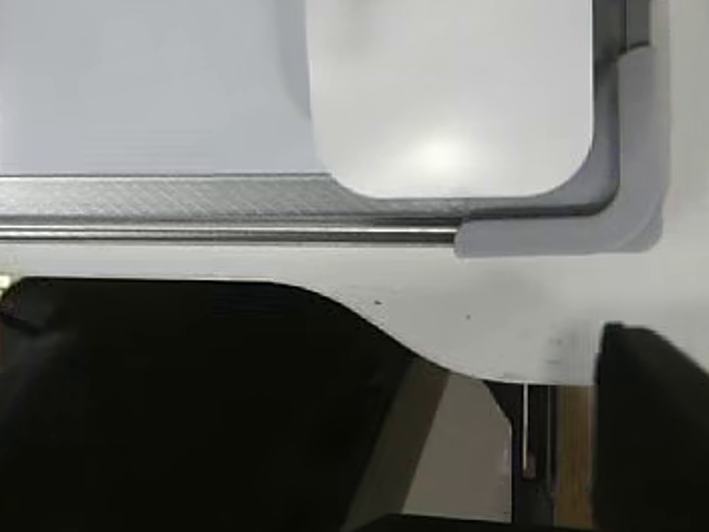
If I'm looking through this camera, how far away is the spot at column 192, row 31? 9.9 inches
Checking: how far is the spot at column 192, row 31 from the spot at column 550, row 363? 5.0 inches
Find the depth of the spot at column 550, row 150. 8.3 inches
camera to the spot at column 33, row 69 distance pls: 10.3 inches
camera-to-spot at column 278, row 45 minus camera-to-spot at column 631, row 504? 5.4 inches
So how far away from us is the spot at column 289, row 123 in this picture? 9.8 inches
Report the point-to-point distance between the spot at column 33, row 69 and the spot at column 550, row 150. 5.6 inches
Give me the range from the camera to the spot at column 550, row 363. 10.2 inches
